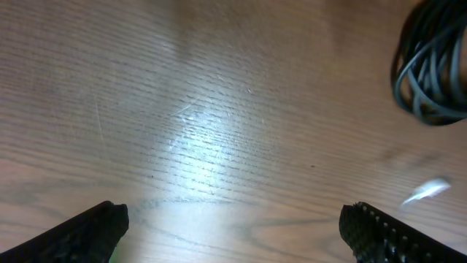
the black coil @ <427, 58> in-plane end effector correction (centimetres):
right by 11, then up by 5
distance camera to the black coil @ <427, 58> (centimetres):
14
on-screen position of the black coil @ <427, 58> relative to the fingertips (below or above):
above
